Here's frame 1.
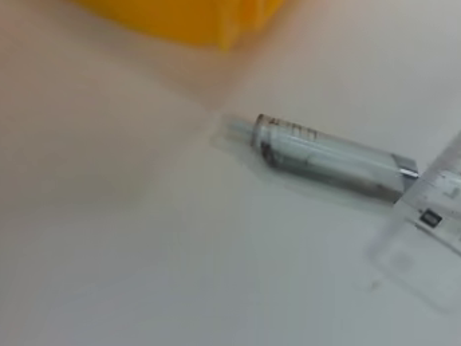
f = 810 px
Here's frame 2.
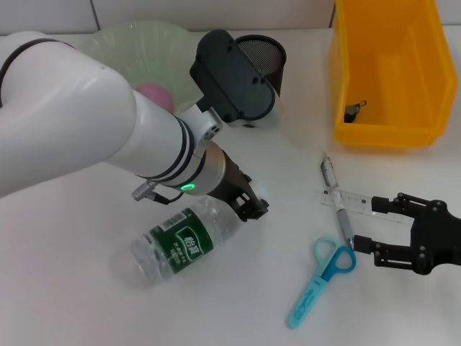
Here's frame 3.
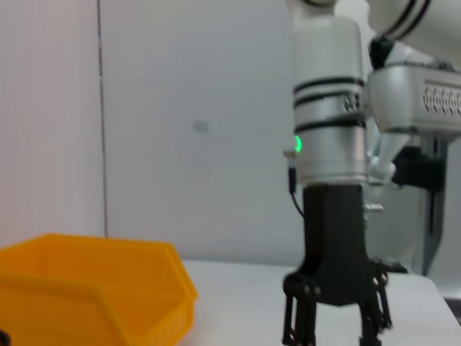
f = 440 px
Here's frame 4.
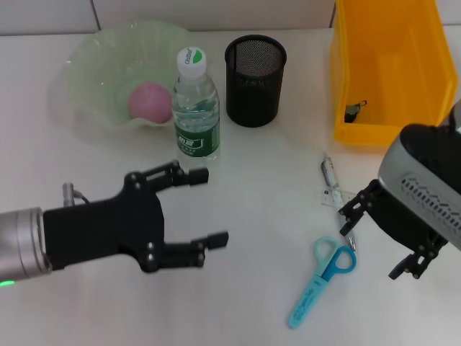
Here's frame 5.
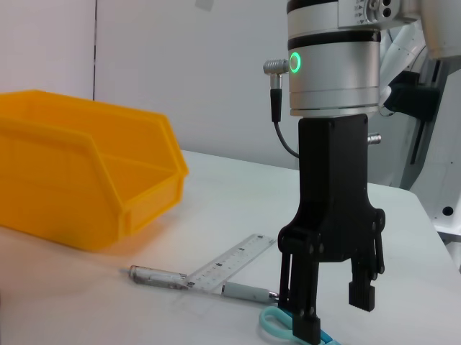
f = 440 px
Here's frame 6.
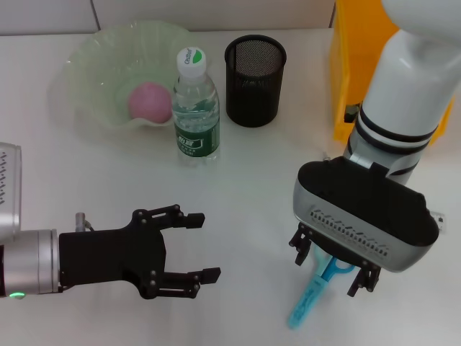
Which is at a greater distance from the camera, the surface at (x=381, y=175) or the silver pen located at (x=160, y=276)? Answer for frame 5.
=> the surface at (x=381, y=175)
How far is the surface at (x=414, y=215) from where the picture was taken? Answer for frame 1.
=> 25.7 centimeters
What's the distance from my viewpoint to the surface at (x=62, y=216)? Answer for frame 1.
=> 25.4 centimeters
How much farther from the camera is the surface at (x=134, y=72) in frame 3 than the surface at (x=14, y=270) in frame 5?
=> 45.7 centimeters
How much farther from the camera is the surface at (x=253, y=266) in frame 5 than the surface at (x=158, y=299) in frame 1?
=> 18.8 centimeters
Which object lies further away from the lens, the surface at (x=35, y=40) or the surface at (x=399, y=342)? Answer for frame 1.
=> the surface at (x=35, y=40)
